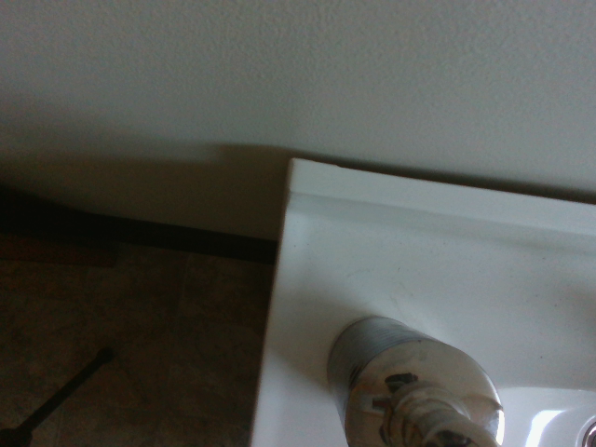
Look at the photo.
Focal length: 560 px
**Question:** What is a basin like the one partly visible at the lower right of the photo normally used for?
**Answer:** It is normally used for washing hands or other things with water.

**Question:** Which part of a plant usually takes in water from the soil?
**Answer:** The roots usually take in water from the soil.

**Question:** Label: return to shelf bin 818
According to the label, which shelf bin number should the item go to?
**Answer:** The item should go to shelf bin 818.

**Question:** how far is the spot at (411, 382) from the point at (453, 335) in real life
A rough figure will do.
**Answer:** It's about 167 millimetres.

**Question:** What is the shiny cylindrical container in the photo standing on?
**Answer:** The shiny container is standing on a white countertop.

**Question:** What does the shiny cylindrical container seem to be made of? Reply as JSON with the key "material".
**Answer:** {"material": "metal"}

